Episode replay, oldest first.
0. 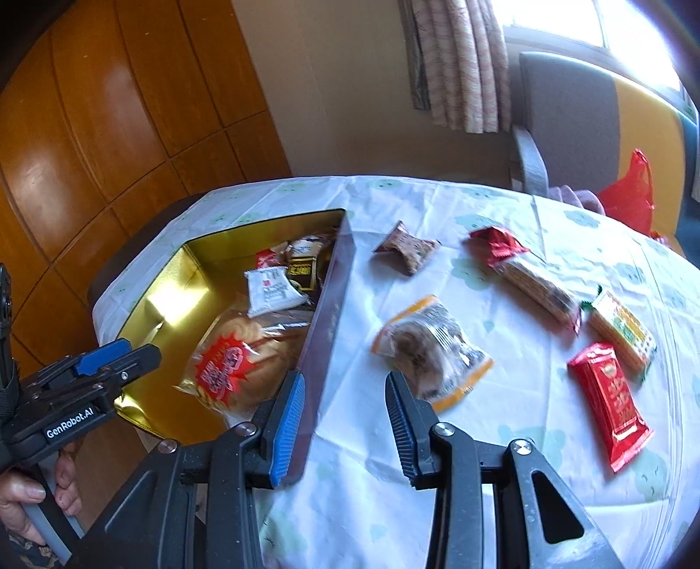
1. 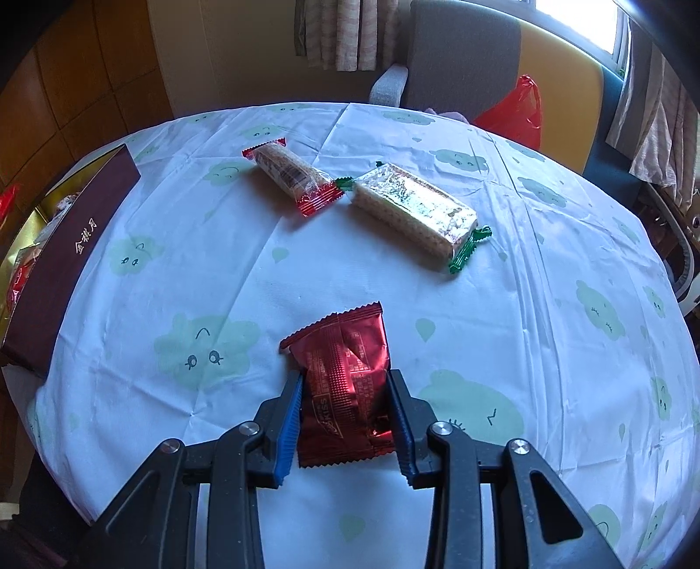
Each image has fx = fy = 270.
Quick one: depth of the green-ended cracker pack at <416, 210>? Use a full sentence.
Along the camera's viewing axis, the green-ended cracker pack at <416, 210> is 16.8 cm out.
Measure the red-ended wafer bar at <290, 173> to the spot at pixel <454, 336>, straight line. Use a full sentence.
The segment joining the red-ended wafer bar at <290, 173> and the spot at pixel <454, 336> has a length of 16.3 cm.
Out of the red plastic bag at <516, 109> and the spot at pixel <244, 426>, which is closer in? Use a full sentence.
Of the spot at pixel <244, 426> and the red plastic bag at <516, 109>, the one nearer the lens is the spot at pixel <244, 426>.
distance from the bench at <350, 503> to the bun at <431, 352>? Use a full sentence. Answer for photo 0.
The bun at <431, 352> lies at a distance from the bench at <350, 503> of about 12.2 cm.
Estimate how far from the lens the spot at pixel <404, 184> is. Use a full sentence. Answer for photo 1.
From where the picture was taken, the spot at pixel <404, 184> is about 18.2 cm away.
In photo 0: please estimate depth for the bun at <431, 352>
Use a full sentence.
The depth of the bun at <431, 352> is 18.3 cm.
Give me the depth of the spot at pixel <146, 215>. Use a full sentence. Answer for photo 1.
The distance between the lens and the spot at pixel <146, 215> is 20.0 cm.
